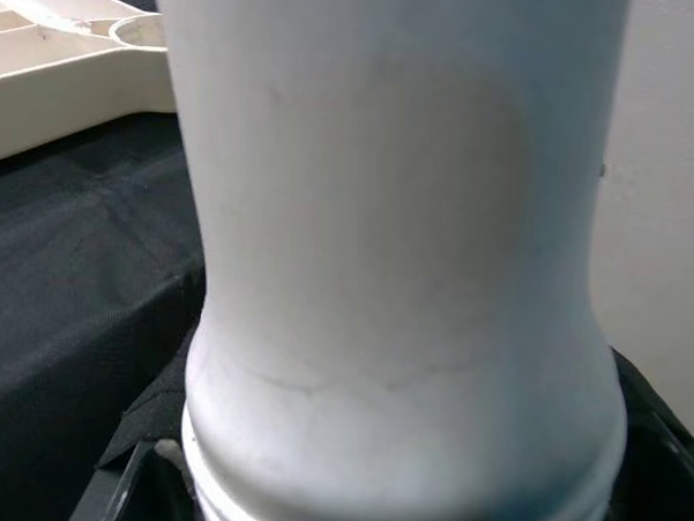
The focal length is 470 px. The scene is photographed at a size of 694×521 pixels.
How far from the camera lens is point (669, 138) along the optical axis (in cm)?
42.8

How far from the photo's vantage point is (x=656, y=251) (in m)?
0.493

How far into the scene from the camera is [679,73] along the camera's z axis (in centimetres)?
39.7

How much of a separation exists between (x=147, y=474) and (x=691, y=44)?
49.1 centimetres

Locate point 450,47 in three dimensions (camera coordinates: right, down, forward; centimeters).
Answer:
(1.0, -2.1, 4.7)

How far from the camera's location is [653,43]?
39.5 cm

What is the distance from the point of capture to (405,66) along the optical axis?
0.154 ft

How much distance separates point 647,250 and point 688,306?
0.083m

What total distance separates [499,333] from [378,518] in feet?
0.088

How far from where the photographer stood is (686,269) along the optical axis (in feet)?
1.604

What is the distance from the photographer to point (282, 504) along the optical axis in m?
0.057

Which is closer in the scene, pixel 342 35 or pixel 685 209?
pixel 342 35

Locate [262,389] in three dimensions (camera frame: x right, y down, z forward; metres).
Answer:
(-0.011, 0.017, 0.061)

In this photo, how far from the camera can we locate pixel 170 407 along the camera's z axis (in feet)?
0.227

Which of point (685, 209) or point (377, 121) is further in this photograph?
point (685, 209)

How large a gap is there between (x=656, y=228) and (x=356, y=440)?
1.742 ft

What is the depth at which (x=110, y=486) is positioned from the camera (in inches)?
2.40

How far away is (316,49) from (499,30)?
0.060 ft

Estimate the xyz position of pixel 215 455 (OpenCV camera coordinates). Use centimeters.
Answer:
(-1.7, 2.6, 6.2)

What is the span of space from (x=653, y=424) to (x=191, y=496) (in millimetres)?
66

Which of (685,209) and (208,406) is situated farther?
(685,209)
